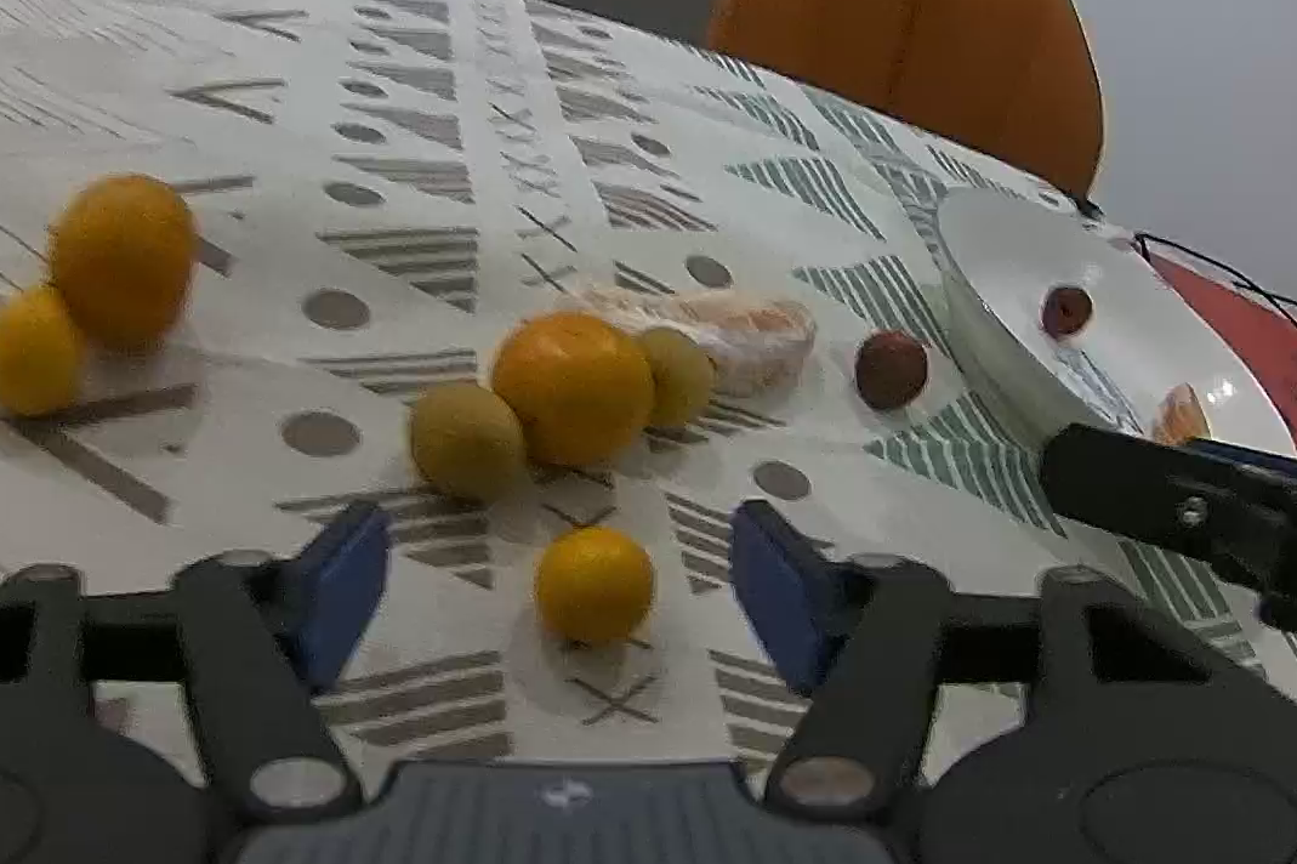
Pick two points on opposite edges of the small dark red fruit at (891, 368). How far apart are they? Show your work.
True span ≈ 2.6 cm
Edges: (891, 330), (891, 409)
Span in pixels = 409 - 330 = 79 px
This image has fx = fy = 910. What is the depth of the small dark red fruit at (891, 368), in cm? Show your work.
Depth = focal length × true span / span in pixels = 910 × 2.6 / 79 = 29.9 cm
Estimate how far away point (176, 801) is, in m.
0.053
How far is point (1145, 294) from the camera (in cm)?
39.6
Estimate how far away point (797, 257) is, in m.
0.344
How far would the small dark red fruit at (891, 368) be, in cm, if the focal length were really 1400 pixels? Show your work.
Depth = focal length × true span / span in pixels = 1400 × 2.6 / 79 = 46.1 cm
